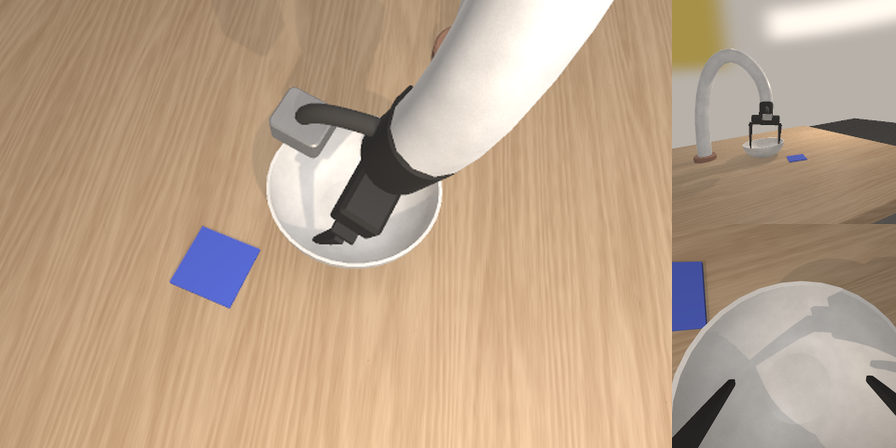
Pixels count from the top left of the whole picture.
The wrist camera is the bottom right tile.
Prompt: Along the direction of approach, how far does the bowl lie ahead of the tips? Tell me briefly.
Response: Around 0.023 meters to go.

